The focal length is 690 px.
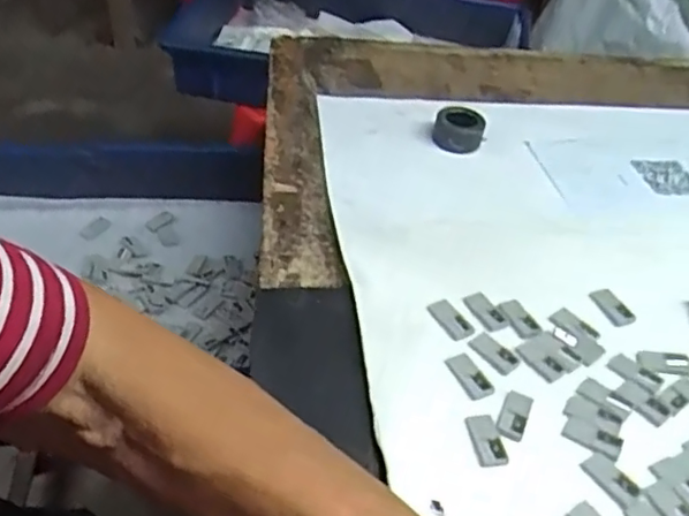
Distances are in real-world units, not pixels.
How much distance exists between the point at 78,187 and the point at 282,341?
0.478 m

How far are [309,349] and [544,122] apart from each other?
340 millimetres

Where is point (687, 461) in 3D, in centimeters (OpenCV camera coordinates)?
(16.8, 10.0, 33.8)

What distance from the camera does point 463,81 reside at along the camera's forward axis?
0.655 m

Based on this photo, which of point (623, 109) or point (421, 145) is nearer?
point (421, 145)

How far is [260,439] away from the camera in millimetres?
247

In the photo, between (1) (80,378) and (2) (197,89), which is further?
(2) (197,89)

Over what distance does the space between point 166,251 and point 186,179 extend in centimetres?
8.4

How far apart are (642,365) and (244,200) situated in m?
0.439

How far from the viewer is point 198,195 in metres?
0.725

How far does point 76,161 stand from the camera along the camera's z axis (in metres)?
0.733

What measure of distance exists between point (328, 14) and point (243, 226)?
0.487 meters

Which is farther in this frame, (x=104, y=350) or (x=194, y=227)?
(x=194, y=227)

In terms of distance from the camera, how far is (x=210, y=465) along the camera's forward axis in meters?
0.241

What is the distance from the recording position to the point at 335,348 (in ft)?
1.187

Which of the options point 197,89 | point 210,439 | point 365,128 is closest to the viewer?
point 210,439

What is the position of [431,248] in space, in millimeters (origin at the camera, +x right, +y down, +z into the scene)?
(64, -7, 511)

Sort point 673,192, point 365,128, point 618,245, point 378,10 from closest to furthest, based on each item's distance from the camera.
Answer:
point 618,245
point 673,192
point 365,128
point 378,10

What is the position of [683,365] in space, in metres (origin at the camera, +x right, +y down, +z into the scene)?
(0.188, 0.060, 0.382)

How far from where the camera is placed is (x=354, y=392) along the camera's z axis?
1.122ft

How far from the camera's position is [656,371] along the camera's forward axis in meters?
0.380

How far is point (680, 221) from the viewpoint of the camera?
0.479 m

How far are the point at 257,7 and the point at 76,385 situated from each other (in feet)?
3.266
